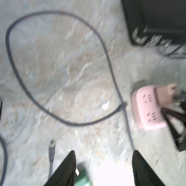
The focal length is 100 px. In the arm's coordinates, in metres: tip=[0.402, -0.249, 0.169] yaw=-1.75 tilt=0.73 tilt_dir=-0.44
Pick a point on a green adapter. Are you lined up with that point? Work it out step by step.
Green adapter: at (82, 178)
Going straight down, the gripper lands at: (89, 134)
Offset right in the image ~ -0.011 m
Offset up in the image ~ -0.073 m
Image right, in the arm's axes = (cos(yaw), sin(yaw)) = (cos(-1.75), sin(-1.75)) = (-0.178, -0.984)
Image up, in the arm's axes = (-sin(yaw), cos(yaw)) = (0.984, -0.178)
Move = offset right * image right + offset up * image up = -0.011 * (-0.178, -0.984) + (-0.073) * (0.984, -0.178) = (-0.070, 0.024) m
Goal = tip + move = (0.402, -0.249) + (-0.070, 0.024) = (0.332, -0.225) m
Distance to move = sqrt((-0.070)**2 + 0.024**2) = 0.074 m
Lined up (within 0.02 m)? 0.074 >= 0.02, so no
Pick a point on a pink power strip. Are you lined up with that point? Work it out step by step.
Pink power strip: at (147, 107)
Going straight down, the gripper lands at: (89, 134)
Offset right in the image ~ 0.133 m
Offset up in the image ~ 0.057 m
Image right, in the arm's axes = (cos(yaw), sin(yaw)) = (cos(-1.75), sin(-1.75)) = (-0.178, -0.984)
Image up, in the arm's axes = (-sin(yaw), cos(yaw)) = (0.984, -0.178)
Move = offset right * image right + offset up * image up = 0.133 * (-0.178, -0.984) + 0.057 * (0.984, -0.178) = (0.032, -0.141) m
Goal = tip + move = (0.402, -0.249) + (0.032, -0.141) = (0.434, -0.390) m
Distance to move = sqrt(0.032**2 + (-0.141)**2) = 0.145 m
Lined up (within 0.02 m)? 0.145 >= 0.02, so no
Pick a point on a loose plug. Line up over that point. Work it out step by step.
Loose plug: at (51, 145)
Going straight down, the gripper lands at: (89, 134)
Offset right in the image ~ -0.077 m
Offset up in the image ~ -0.019 m
Image right, in the arm's axes = (cos(yaw), sin(yaw)) = (cos(-1.75), sin(-1.75)) = (-0.178, -0.984)
Image up, in the arm's axes = (-sin(yaw), cos(yaw)) = (0.984, -0.178)
Move = offset right * image right + offset up * image up = -0.077 * (-0.178, -0.984) + (-0.019) * (0.984, -0.178) = (-0.005, 0.079) m
Goal = tip + move = (0.402, -0.249) + (-0.005, 0.079) = (0.397, -0.170) m
Distance to move = sqrt((-0.005)**2 + 0.079**2) = 0.079 m
Already lined up (within 0.02 m)? 0.079 >= 0.02, so no
